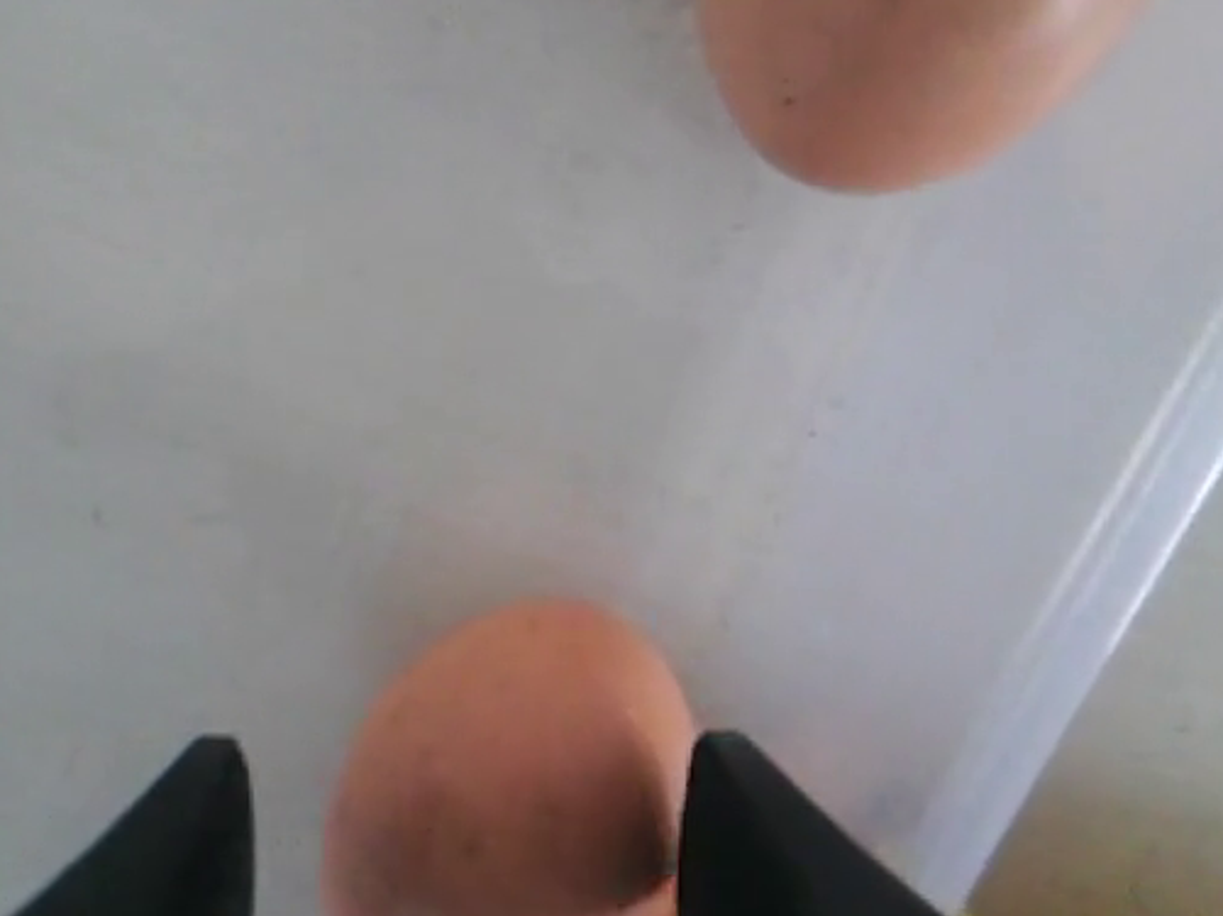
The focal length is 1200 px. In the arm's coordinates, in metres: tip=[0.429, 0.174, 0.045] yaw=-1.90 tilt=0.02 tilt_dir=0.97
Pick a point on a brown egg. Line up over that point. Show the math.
Brown egg: at (499, 843)
Spot straight below the gripper: (472, 793)
Offset right in the picture ≈ 0.003 m
Offset up in the picture ≈ -0.005 m
Picture right, in the arm's axes = (cos(yaw), sin(yaw)) = (cos(-1.90), sin(-1.90)) = (-0.323, -0.946)
Picture up, in the arm's axes = (-sin(yaw), cos(yaw)) = (0.946, -0.323)
Move = offset right * picture right + offset up * picture up = 0.003 * (-0.323, -0.946) + (-0.005) * (0.946, -0.323) = (-0.006, -0.001) m
New position = tip + move = (0.429, 0.174) + (-0.006, -0.001) = (0.423, 0.173) m
Distance to move = sqrt((-0.006)^2 + (-0.001)^2) = 0.006 m
Lined up already (within 0.02 m)? 0.006 < 0.02, so yes
